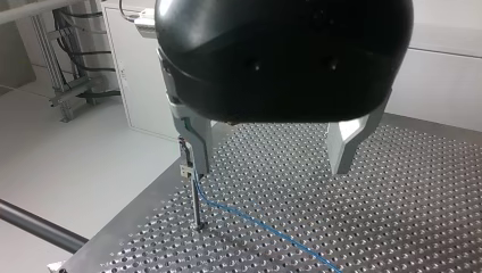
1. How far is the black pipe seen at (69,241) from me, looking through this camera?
562 mm
